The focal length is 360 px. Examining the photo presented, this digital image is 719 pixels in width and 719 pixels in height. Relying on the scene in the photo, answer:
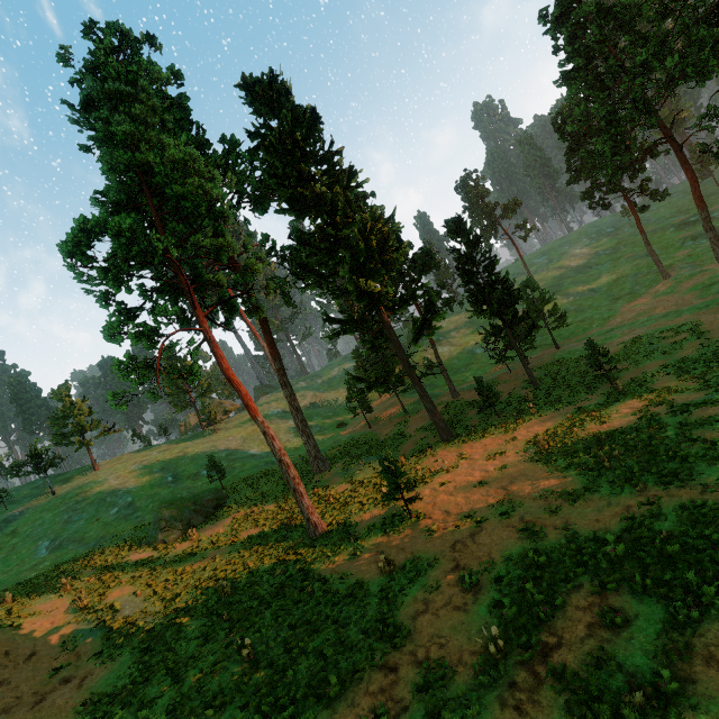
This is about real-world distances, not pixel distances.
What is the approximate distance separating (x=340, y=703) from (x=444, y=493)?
1121 cm

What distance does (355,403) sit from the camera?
57875 mm

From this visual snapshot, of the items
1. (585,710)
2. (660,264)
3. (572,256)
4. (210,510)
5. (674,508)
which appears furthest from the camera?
(572,256)

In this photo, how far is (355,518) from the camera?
20.4 m

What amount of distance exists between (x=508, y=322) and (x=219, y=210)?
2488 cm

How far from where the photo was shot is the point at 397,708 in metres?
8.88

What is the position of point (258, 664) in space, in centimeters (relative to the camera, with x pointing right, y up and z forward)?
(-325, -985, 1161)

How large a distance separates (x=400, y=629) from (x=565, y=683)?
506cm

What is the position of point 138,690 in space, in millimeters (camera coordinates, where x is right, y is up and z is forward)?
(-7172, -10749, 11680)

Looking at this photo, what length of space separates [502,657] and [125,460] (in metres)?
58.8

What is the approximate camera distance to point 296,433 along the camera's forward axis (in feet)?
166

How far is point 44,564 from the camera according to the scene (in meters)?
28.7

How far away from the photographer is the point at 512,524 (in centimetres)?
1430

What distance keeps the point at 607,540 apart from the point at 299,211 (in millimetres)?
26335

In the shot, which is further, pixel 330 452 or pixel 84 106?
pixel 330 452

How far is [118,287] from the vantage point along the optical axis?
19.1 m

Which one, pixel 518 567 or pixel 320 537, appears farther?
pixel 320 537

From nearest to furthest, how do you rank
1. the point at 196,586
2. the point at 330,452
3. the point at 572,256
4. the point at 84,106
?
the point at 196,586, the point at 84,106, the point at 330,452, the point at 572,256

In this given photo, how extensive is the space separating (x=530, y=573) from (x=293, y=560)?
1125 centimetres

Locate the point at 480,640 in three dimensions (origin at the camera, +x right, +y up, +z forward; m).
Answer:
(3.04, -7.09, 9.05)

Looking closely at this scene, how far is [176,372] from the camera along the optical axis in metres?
20.2

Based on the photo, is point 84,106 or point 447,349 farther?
point 447,349

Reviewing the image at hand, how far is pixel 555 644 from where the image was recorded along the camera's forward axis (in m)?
8.80
